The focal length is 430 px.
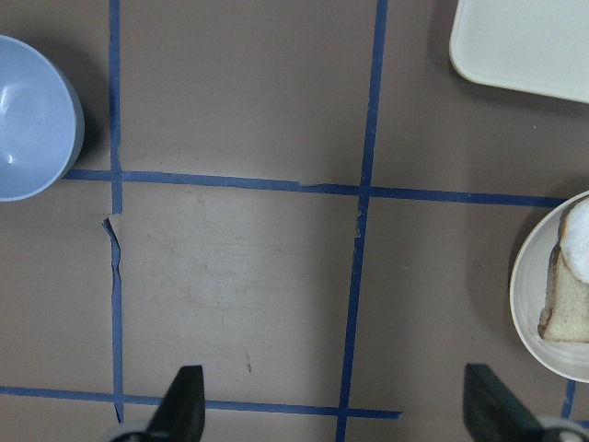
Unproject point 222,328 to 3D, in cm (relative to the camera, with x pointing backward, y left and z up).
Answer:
(-43.8, 7.7, -10.8)

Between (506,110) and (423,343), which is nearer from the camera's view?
(506,110)

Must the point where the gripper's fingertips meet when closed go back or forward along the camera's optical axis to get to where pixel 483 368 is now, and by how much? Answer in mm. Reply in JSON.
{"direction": "back", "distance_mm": 22}

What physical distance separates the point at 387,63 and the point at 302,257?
0.199 m

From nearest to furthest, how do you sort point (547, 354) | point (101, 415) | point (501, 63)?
point (501, 63), point (547, 354), point (101, 415)

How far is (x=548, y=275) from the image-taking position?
41.9 centimetres

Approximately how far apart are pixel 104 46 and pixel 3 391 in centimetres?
37.2

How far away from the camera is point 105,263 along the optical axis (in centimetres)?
42.5

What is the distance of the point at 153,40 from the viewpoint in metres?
0.388

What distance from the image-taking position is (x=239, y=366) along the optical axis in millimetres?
446

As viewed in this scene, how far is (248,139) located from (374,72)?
132 mm

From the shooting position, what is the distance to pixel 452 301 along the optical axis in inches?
17.09

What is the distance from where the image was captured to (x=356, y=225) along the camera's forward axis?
419 mm

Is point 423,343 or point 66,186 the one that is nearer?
point 66,186

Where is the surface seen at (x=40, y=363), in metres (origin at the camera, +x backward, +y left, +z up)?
(-0.445, 0.269, -0.147)

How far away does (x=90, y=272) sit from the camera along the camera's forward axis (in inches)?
16.81

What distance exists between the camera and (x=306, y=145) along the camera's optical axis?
0.405m

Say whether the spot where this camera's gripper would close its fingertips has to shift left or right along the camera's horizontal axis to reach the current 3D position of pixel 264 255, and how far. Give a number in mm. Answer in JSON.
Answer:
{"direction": "left", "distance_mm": 45}

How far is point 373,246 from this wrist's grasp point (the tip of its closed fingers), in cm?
27.3

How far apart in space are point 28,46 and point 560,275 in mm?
513

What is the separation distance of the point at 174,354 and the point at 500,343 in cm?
33.8

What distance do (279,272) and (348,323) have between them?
8.9 cm

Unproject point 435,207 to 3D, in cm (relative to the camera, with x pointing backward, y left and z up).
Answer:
(-41.6, -13.5, 1.5)

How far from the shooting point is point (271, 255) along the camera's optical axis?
425 mm

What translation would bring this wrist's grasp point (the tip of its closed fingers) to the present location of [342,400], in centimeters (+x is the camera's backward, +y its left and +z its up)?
(-29.3, -3.6, -13.1)

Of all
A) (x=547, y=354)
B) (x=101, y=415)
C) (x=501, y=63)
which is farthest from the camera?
(x=101, y=415)

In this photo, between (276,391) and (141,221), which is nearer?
(141,221)
